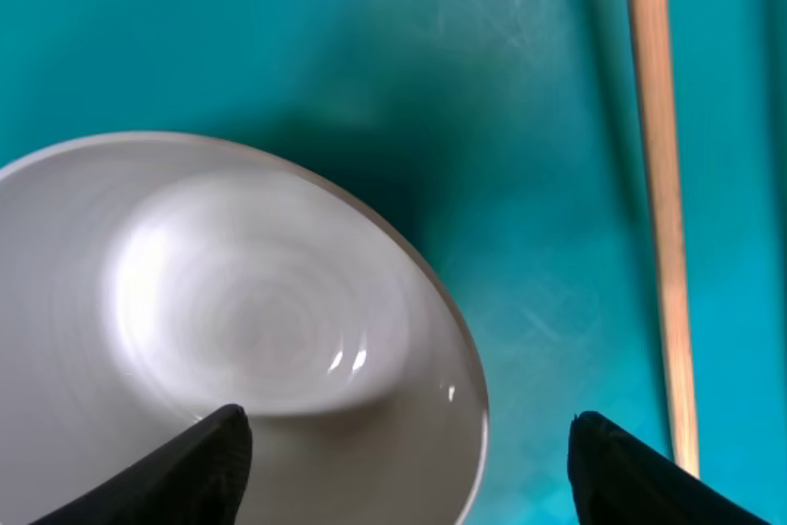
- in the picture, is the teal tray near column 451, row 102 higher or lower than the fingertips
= higher
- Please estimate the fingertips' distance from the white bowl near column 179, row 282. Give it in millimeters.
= 80
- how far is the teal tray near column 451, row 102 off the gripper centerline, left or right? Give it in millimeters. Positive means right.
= 10
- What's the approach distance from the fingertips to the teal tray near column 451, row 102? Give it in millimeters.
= 54
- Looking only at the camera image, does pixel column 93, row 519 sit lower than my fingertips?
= yes
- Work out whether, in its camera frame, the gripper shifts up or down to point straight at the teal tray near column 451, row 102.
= up
